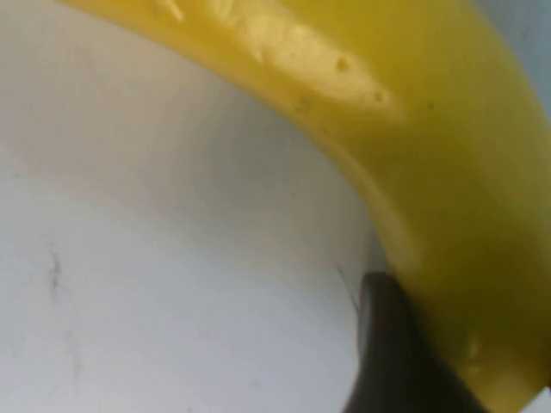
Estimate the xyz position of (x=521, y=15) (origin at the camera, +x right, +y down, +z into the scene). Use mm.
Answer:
(58, -48, 124)

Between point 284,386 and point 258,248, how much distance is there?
0.128 ft

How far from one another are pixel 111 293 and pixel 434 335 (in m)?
0.07

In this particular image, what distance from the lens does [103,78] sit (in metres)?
0.11

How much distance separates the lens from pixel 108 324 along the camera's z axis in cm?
12.6

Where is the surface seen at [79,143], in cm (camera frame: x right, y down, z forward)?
(-4.3, -1.6, 11.5)

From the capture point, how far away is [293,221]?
126mm

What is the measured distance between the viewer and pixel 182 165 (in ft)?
0.39

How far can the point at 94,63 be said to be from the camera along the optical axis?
0.11 metres

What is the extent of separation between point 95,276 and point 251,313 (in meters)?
0.04

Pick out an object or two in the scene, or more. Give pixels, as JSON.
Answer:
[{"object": "banana", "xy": [412, 129]}]

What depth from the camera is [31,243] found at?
0.12m

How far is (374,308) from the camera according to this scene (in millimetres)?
101

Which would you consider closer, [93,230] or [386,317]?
[386,317]

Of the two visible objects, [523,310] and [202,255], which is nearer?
[523,310]

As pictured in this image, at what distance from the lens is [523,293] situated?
0.10 m

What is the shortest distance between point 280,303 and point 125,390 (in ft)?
0.14

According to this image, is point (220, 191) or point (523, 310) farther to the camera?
point (220, 191)
